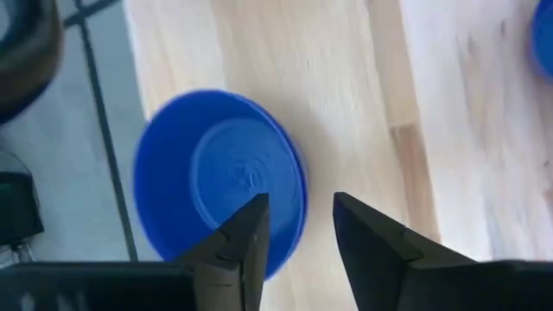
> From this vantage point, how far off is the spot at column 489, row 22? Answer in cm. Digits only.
26.5
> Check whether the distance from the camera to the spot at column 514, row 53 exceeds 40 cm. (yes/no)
No
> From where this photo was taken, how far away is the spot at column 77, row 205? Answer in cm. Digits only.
170.7
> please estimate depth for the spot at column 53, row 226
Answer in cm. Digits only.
183.4
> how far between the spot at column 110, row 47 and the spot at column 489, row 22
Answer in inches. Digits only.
66.4
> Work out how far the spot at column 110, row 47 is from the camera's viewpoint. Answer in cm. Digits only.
146.6
